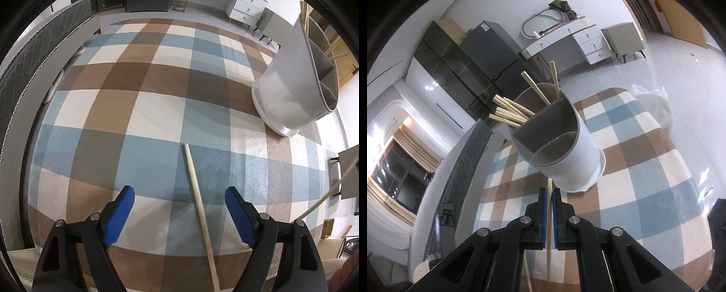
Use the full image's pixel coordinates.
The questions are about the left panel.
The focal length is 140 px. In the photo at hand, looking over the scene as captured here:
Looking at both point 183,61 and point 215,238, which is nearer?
point 215,238

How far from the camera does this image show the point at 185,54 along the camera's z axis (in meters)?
0.20

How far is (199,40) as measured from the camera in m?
0.22

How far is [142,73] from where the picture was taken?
0.18 meters

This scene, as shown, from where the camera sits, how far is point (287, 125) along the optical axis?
149 mm

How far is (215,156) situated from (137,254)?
0.468ft

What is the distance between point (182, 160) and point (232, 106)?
0.11m

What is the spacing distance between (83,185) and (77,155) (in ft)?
0.12

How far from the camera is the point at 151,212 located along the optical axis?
132 mm

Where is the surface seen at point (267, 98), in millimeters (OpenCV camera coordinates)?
(120, -75, 151)

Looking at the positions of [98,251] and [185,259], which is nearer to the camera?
[98,251]

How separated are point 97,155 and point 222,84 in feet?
0.66

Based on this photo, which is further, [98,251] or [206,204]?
[206,204]

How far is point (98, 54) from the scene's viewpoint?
0.593 ft

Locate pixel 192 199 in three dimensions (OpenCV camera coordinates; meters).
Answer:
(0.014, 0.049, 0.141)

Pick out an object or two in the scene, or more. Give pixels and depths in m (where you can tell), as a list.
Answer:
- holder (292,90)
- checked tablecloth (157,112): 0.161 m
- pale wooden chopstick (198,202): 0.137 m
- grey quilted sofa (33,56)

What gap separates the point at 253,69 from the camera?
21.9 cm

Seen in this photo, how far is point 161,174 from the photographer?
0.14 m
